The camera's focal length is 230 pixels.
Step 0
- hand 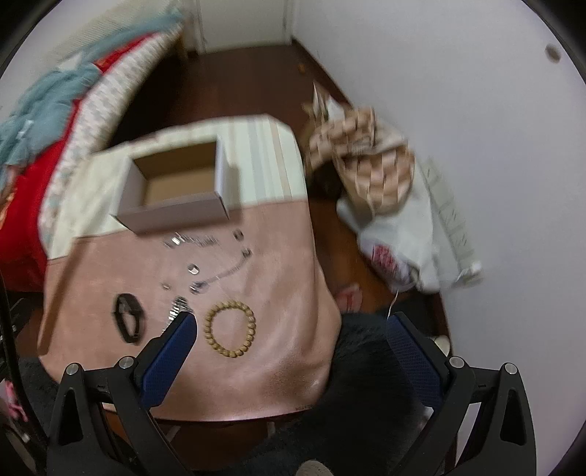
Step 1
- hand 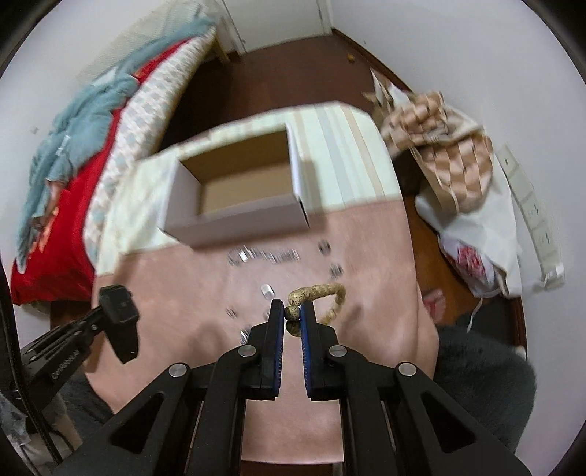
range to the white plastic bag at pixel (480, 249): 43.9cm.
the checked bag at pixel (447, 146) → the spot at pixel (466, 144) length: 6.8cm.
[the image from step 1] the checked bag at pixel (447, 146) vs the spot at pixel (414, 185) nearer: The checked bag at pixel (447, 146).
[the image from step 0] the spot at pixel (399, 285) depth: 69.0cm.
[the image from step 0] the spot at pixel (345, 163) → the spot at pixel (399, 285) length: 46.7cm.
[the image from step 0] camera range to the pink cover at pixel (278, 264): 32.9cm.
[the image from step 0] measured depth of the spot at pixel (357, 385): 22.5cm.
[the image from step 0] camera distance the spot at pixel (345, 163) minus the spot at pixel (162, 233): 42.9cm.
